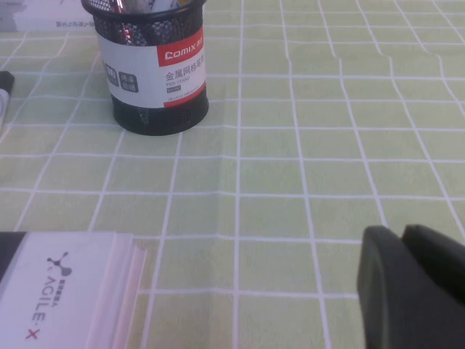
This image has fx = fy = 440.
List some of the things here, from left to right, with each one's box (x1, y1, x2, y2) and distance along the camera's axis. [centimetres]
white box: [0, 0, 94, 31]; 49.2 cm
white box: [0, 232, 145, 349]; 23.5 cm
black mesh pen holder: [81, 0, 209, 135]; 31.2 cm

